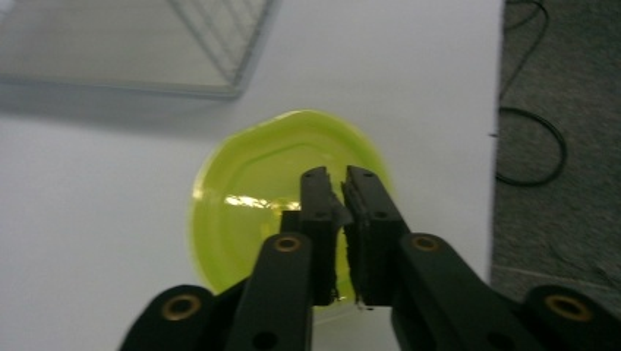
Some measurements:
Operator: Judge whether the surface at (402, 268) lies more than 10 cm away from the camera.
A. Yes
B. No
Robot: B
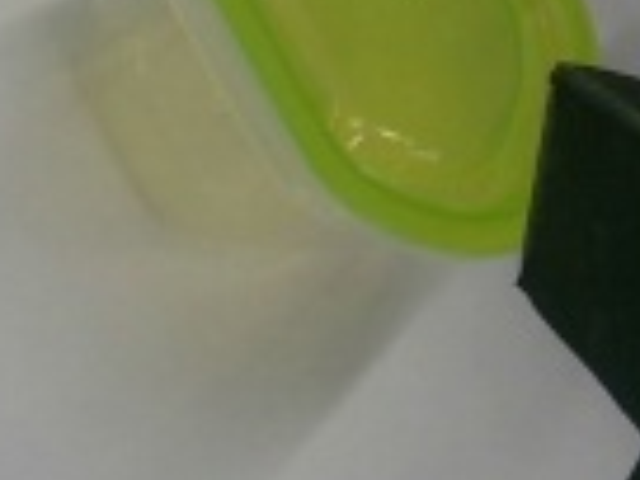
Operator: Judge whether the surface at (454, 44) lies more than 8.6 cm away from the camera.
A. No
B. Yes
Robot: B
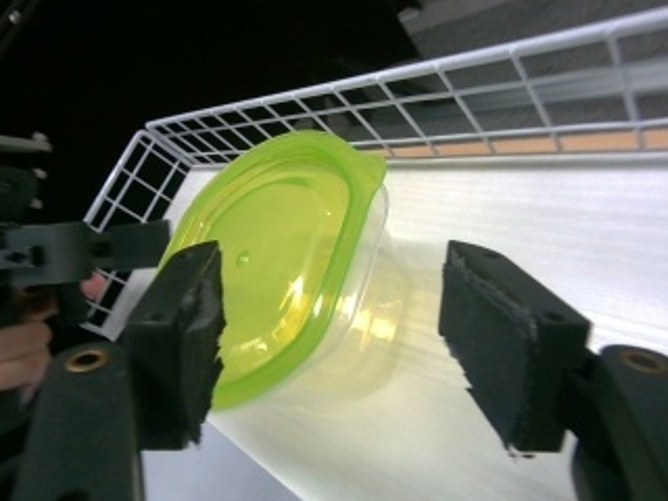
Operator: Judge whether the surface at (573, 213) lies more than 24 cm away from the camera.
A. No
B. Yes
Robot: B
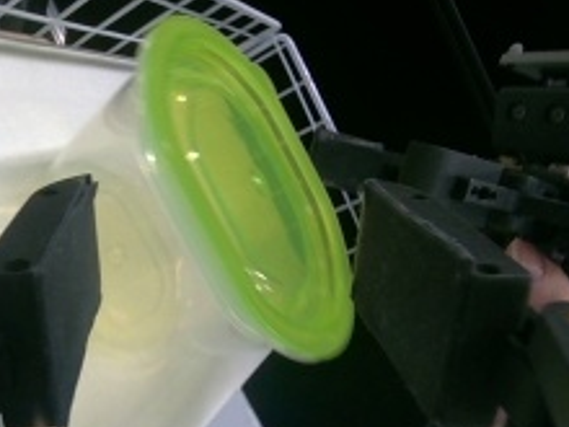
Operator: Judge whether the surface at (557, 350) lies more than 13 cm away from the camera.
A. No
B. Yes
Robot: A
